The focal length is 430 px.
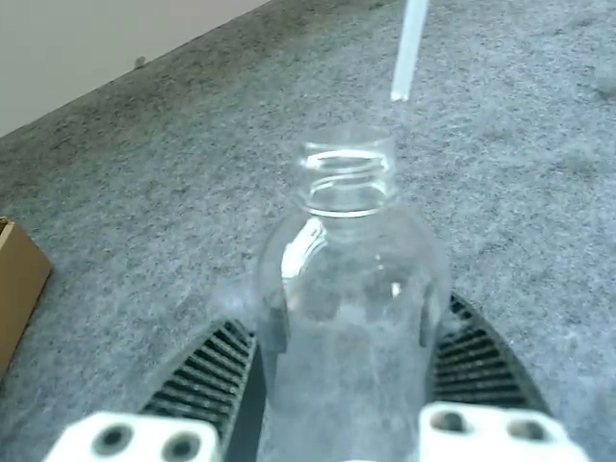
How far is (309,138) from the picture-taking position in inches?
12.66

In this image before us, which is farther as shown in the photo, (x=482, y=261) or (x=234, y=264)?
(x=234, y=264)

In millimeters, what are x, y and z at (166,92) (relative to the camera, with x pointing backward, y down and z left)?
(-399, -126, 129)

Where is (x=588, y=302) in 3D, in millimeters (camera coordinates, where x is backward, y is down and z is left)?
(-204, 34, -132)

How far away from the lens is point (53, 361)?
228mm

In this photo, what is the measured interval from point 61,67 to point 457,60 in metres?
0.35

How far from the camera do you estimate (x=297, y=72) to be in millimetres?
388

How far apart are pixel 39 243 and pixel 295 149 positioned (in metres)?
0.18

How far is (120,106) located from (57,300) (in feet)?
0.69

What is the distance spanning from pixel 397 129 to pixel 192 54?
24.6cm

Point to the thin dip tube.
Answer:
(410,47)

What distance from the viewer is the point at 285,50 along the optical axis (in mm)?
420

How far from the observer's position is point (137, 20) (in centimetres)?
42.6

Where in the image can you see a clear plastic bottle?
(346, 318)

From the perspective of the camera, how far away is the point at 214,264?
25.5cm

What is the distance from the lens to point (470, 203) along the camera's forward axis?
25.5 centimetres

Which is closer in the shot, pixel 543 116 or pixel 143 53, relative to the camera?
pixel 543 116

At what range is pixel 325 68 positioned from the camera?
15.14 inches

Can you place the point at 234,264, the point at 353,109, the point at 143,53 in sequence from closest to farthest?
the point at 234,264
the point at 353,109
the point at 143,53
